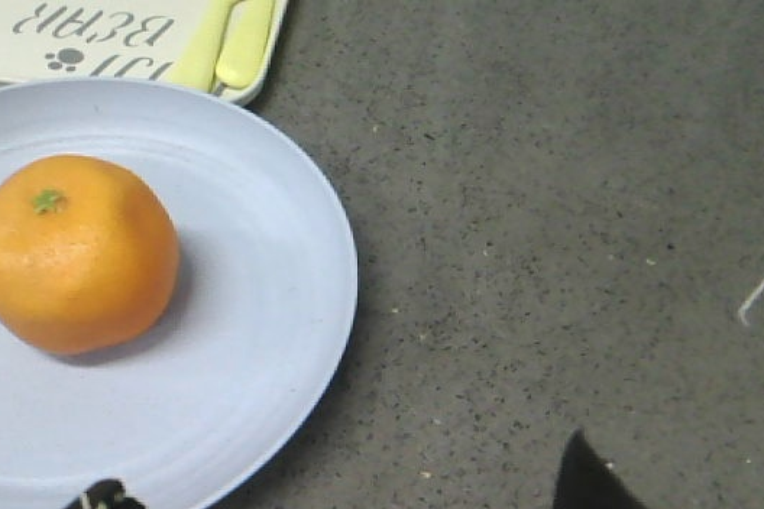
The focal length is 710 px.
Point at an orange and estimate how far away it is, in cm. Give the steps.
Position in the image: (71, 246)
Endpoints: (2, 182), (147, 327)
Size in the image = √((147 − 2)² + (327 − 182)²) = 205 px
Actual size ≈ 7.1 cm
Distance from the camera = focal length × actual size ÷ size in the image = 710 × 7.1 ÷ 205 = 24.6 cm
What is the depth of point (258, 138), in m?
0.315
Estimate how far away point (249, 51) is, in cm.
37.7
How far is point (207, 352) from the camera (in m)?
0.283
